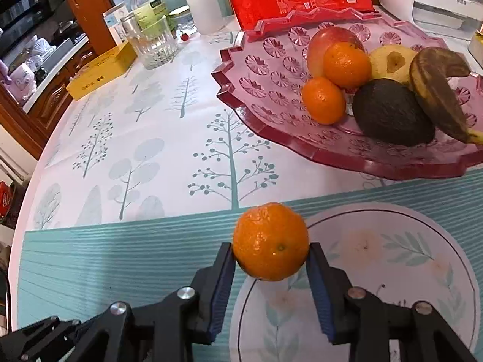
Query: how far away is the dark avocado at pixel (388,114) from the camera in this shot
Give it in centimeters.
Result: 15.8
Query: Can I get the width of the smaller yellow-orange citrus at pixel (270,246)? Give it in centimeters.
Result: 3.8
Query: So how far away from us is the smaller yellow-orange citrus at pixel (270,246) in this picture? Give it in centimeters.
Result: 10.5
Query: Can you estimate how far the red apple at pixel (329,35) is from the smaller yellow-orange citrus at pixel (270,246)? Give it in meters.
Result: 0.216
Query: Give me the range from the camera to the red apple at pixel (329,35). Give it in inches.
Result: 7.8
